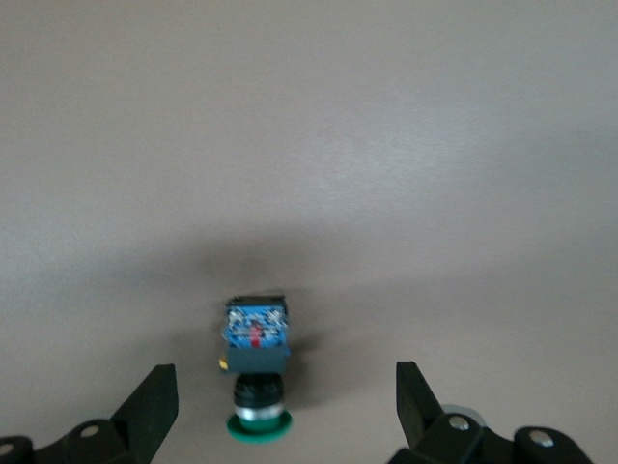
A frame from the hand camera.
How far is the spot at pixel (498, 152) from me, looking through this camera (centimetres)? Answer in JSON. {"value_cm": 22.6}
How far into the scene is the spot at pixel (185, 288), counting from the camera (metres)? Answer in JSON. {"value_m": 0.230}
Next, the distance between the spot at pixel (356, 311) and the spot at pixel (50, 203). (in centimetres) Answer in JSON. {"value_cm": 19.9}
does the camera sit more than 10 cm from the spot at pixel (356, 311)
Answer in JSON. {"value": true}
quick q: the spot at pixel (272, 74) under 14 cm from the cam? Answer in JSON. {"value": false}
